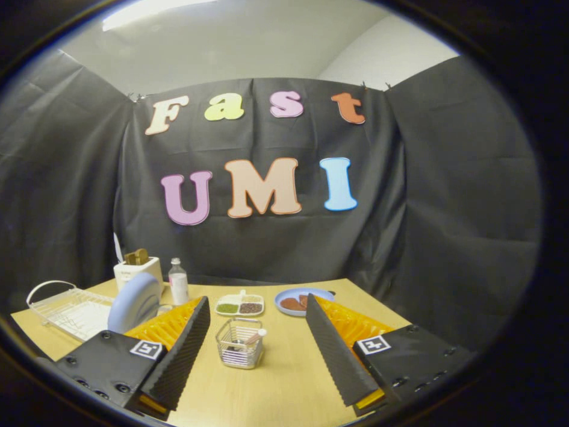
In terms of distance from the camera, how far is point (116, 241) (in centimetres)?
82.8

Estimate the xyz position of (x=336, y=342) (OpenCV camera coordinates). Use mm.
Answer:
(29, 73, 75)

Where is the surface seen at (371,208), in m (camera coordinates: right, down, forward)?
(0.431, -0.030, 0.905)

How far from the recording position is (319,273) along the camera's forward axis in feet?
2.979

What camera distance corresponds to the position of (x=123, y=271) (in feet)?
1.489

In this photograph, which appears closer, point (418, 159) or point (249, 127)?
point (418, 159)

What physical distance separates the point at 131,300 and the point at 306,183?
2.936 ft

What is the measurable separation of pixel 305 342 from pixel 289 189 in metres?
0.764

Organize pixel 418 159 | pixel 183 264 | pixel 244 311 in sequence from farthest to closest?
1. pixel 183 264
2. pixel 418 159
3. pixel 244 311

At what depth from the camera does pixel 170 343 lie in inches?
2.54

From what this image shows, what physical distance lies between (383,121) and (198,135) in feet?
3.492

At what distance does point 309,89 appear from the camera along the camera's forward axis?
0.999 metres

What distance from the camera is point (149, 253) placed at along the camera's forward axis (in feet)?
2.925

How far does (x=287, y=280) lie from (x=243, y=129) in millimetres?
940

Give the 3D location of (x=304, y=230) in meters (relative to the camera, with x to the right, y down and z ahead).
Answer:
(0.100, 0.092, 0.944)

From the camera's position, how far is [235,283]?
93.9cm

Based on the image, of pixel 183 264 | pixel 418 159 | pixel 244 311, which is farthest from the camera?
pixel 183 264

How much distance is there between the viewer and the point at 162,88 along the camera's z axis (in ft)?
3.163

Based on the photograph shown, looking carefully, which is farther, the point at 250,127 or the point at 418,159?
the point at 250,127

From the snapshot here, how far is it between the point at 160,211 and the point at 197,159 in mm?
387

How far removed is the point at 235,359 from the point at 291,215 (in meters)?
0.761

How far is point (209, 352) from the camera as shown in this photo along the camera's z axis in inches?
12.23

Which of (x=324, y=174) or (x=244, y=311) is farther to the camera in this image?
(x=324, y=174)
